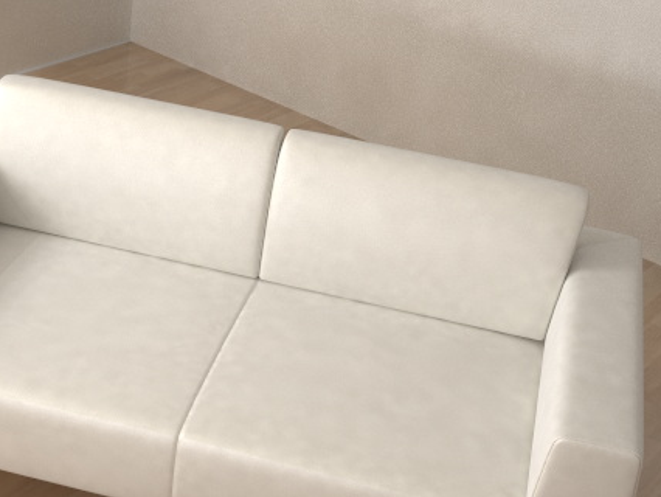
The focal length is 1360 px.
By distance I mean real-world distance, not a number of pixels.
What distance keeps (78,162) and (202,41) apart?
2.16 meters

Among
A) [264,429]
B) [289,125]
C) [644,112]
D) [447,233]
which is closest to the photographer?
[264,429]

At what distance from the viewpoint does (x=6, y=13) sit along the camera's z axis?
5009 millimetres

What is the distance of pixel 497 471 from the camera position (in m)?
2.81

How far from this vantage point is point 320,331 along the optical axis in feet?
10.3

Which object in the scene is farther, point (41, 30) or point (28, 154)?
point (41, 30)

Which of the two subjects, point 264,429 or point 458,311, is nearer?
point 264,429

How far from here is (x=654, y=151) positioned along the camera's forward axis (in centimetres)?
433

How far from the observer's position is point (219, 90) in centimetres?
528

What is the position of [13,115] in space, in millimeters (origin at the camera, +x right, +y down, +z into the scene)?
(-776, -323, 3315)

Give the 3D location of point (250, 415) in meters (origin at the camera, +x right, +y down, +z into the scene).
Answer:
(-0.16, 0.33, 2.87)

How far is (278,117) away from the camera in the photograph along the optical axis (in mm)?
5125

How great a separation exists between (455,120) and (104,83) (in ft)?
4.59

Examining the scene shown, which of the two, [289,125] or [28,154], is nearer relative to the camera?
[28,154]

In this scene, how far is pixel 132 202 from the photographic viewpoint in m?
3.30

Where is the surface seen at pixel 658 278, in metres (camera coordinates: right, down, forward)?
(1.04, 0.09, 4.39)

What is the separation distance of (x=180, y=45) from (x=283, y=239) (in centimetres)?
238

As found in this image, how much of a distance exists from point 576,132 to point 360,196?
4.91ft

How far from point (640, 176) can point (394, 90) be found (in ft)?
3.14

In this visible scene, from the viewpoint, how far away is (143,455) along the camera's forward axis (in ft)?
9.31

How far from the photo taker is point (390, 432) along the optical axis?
287 cm

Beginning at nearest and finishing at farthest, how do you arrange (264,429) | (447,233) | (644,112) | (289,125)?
(264,429) < (447,233) < (644,112) < (289,125)

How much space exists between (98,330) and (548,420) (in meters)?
0.99
